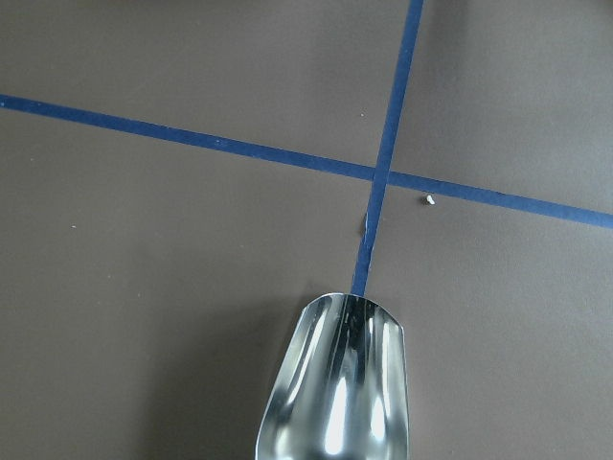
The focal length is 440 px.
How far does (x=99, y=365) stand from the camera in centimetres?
32.2

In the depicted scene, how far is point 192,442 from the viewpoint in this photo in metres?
0.318

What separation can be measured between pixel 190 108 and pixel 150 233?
0.096m

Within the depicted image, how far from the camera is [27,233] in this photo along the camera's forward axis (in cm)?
32.6

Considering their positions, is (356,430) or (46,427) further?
(46,427)

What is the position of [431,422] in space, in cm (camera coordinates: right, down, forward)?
(8.9, 13.9, 31.8)

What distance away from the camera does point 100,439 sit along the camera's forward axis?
12.57 inches

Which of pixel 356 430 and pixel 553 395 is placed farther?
pixel 553 395

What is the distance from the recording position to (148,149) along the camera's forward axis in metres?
0.327

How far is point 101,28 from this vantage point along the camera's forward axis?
33.1 centimetres

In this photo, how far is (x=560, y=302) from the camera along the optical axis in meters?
0.319

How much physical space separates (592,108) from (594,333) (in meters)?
0.163

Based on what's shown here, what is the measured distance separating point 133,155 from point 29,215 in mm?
89

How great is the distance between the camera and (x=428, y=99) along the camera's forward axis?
32.5cm

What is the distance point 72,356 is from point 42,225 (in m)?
0.098

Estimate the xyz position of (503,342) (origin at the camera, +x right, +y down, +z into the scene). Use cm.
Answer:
(14.1, 8.2, 31.8)

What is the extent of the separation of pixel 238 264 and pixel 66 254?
12.6 centimetres

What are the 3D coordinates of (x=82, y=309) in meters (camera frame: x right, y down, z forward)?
(-0.164, 0.059, 0.323)

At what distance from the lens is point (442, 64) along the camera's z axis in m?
0.326

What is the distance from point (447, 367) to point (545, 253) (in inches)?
4.28
